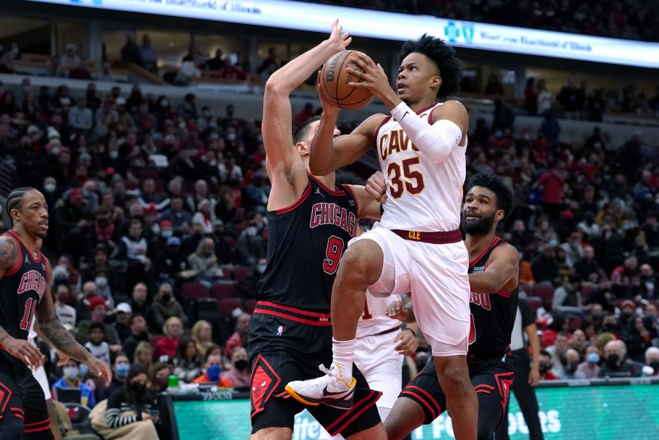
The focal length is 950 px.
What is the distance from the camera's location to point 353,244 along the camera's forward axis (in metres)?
5.11

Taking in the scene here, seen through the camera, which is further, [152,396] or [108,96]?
[108,96]

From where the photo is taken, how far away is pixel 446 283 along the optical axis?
5.26 m

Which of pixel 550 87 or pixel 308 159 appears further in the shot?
pixel 550 87

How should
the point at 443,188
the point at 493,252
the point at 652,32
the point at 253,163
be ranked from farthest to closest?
the point at 652,32
the point at 253,163
the point at 493,252
the point at 443,188

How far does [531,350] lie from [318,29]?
17312mm

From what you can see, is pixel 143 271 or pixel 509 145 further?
pixel 509 145

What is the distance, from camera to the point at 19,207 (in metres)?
6.95

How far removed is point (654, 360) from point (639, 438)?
3848mm

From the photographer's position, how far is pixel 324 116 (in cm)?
538

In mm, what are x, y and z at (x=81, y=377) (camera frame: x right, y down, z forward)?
(-2986, 1891, 11376)

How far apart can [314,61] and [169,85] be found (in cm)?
1906

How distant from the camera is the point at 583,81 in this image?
33324mm

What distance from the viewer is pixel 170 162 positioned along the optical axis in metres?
18.9

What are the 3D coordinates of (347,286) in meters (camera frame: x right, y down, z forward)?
(0.10, 0.35, 4.99)

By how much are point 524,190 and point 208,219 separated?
10209 millimetres

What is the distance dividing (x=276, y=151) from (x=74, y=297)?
8567 mm

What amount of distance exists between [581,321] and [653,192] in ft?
34.6

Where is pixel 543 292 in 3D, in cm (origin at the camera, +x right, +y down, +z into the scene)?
(419, 142, 1852)

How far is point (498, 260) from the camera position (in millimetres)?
6327

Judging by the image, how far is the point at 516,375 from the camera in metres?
9.16

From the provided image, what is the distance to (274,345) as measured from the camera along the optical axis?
5.09 meters

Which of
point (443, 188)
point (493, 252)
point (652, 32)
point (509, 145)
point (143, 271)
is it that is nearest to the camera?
point (443, 188)
